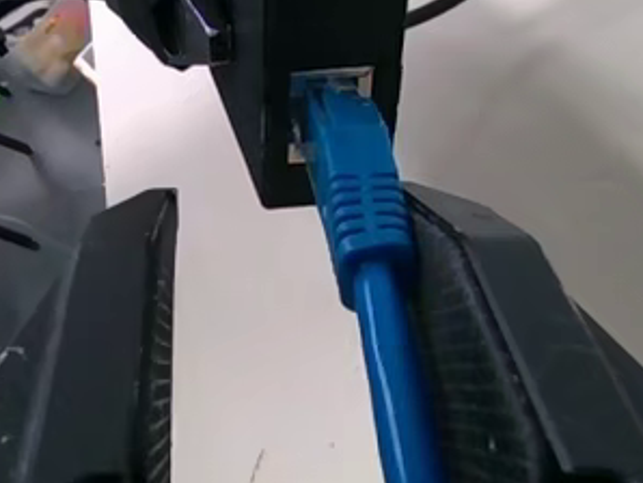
(1) From the camera's viewpoint, is the surface at (490, 380) closer in than the surface at (527, 205)?
Solution: Yep
(2) How much distance lies between the surface at (361, 255) and the surface at (320, 54), point to point? Answer in a sentence.
Solution: They're about 41mm apart.
(3) Please report the distance between the lens and the surface at (376, 50). Answer in a sentence.
Solution: It's roughly 119mm from the lens.
(4) For this image, is the camera closer to the surface at (98, 46) or not, when compared with the surface at (320, 54)?
Solution: Nope
